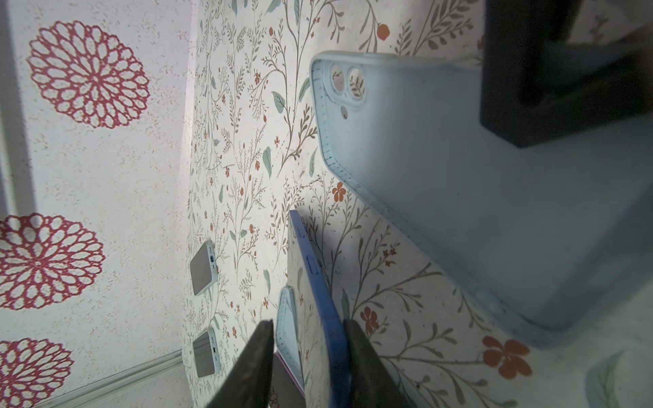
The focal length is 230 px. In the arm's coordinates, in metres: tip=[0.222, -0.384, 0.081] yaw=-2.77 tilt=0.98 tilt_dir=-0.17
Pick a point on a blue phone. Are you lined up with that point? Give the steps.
Blue phone: pixel (320, 329)
Spot straight below the gripper: (400, 287)
Gap right in the picture ≈ 0.008 m, ignoring height (the point only appears left of the landing spot because of the viewpoint)
Gap up in the picture ≈ 0.005 m, ignoring height (the point only appears below the landing spot because of the viewpoint)
Picture right, in the arm's axes = (cos(yaw), sin(yaw)) = (cos(-2.77), sin(-2.77)) = (-0.932, -0.363)
Picture up, in the arm's axes = (-sin(yaw), cos(yaw)) = (0.363, -0.932)
Move = gap right × picture right + gap up × picture up = 0.008 × (-0.932, -0.363) + 0.005 × (0.363, -0.932) = (-0.006, -0.008) m
Goal = tip + move = (0.222, -0.384) + (-0.006, -0.008) = (0.216, -0.392) m
Distance to move = √((-0.006)² + (-0.008)²) = 0.010 m
Lined up (within 0.02 m)? 0.010 < 0.02, so yes
